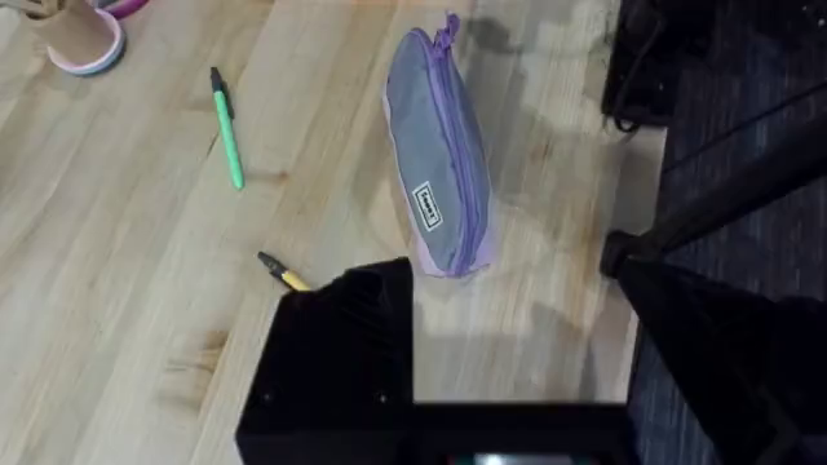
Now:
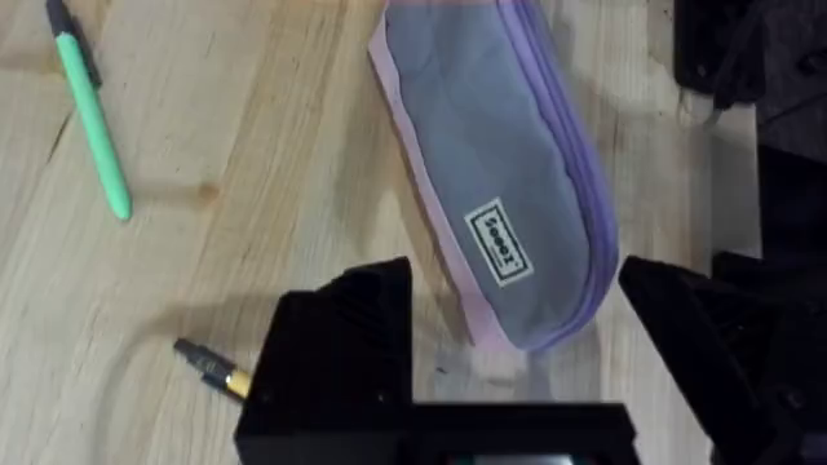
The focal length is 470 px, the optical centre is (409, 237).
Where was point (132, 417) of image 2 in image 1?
[234, 290]
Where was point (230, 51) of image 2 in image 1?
[303, 97]
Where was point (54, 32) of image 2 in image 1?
[213, 90]
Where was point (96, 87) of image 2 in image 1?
[231, 119]
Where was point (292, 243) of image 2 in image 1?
[325, 207]
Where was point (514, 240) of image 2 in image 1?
[435, 205]
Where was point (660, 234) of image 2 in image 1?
[569, 216]
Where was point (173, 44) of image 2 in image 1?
[273, 94]
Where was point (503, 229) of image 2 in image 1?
[429, 198]
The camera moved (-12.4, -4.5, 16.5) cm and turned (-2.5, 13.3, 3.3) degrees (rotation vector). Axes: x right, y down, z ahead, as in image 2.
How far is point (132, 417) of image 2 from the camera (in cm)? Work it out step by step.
Same point in image 1: (234, 290)
Lens distortion: small
Corrected for the turn = (234, 290) rotated by (2.5, -13.3, -3.3) degrees = (100, 289)
Shift in y = 289 - 417 = -128 px
Pixels from centre = 289 - 237 = 52 px
Depth = (focal length * move down - pixels from centre * move ahead) / shift = (470 * (-4.5) - 52 * 16.5) / (-128) = (-2115 - 858) / (-128) = -2973 / (-128) = 23.2 cm
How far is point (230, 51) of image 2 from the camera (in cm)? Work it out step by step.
Same point in image 1: (303, 97)
Lens distortion: small
Corrected for the turn = (303, 97) rotated by (2.5, -13.3, -3.3) degrees = (167, 71)
Shift in x = 167 - 230 = -63 px
Pixels from centre = 167 - 409 = -242 px
Depth = (focal length * move right - pixels from centre * move ahead) / shift = (470 * (-12.4) - (-242) * 16.5) / (-63) = (-5828 - (-3993)) / (-63) = -1835 / (-63) = 29.1 cm
